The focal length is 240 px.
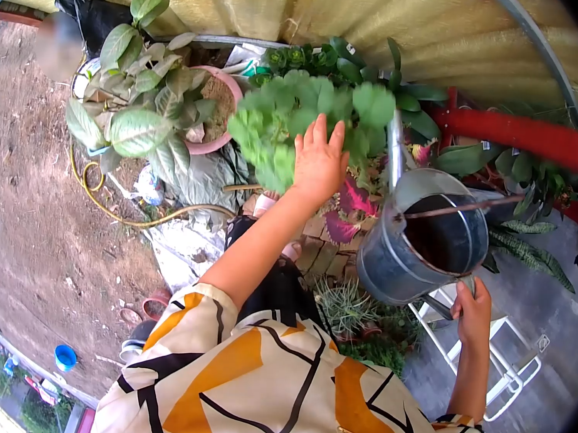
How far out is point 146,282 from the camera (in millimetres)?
1355

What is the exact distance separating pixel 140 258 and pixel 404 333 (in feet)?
7.399

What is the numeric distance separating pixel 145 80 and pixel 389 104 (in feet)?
1.356

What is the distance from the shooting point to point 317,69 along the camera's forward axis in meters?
0.725

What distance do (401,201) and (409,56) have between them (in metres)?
0.686

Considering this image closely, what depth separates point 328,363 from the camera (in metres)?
0.258

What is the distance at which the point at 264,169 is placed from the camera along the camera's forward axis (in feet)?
1.693

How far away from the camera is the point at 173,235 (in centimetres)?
125.9

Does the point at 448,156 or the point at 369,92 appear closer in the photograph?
the point at 369,92

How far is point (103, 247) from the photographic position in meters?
1.221

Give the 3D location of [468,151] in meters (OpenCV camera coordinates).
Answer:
(0.527, -0.185, 0.521)

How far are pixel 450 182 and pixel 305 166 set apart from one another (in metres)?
0.286

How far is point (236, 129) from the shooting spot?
0.440 metres

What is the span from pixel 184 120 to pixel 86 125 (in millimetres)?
260

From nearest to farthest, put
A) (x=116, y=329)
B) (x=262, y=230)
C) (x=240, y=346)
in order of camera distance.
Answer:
(x=240, y=346)
(x=262, y=230)
(x=116, y=329)

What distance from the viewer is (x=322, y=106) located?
44.9 centimetres

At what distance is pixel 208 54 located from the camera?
95.7 centimetres

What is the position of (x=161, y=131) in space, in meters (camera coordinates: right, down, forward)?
(-0.116, -0.079, 0.185)

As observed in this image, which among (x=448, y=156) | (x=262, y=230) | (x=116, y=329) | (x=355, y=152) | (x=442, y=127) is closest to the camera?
(x=262, y=230)

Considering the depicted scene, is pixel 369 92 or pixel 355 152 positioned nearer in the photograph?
pixel 369 92

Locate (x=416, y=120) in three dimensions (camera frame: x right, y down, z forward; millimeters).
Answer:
(431, -317, 662)

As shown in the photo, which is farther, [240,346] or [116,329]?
[116,329]

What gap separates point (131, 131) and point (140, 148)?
2.0 centimetres
